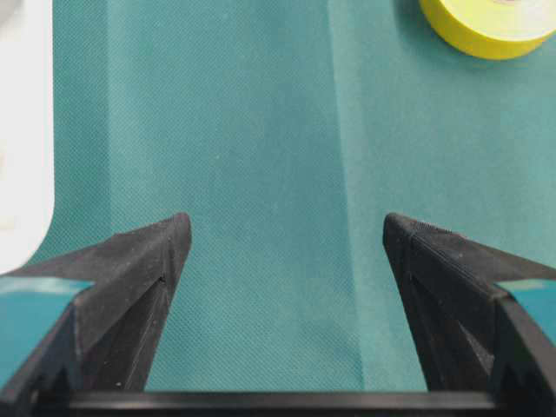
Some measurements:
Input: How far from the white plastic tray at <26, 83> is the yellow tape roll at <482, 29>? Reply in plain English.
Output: A straight line from the yellow tape roll at <482, 29> to the white plastic tray at <26, 83> would be 200 mm long.
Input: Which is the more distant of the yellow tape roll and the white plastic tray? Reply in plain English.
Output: From the camera's viewpoint, the farther of the yellow tape roll and the white plastic tray is the yellow tape roll.
